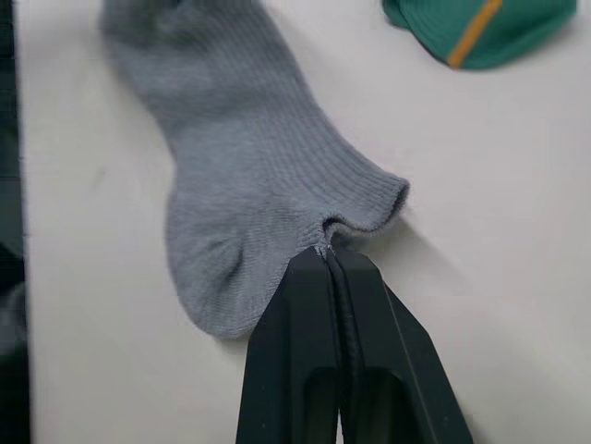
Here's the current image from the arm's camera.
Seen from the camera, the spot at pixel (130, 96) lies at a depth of 0.228 m.
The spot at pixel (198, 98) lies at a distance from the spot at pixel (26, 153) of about 0.126 m.
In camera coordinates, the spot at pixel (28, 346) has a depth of 0.156 m.
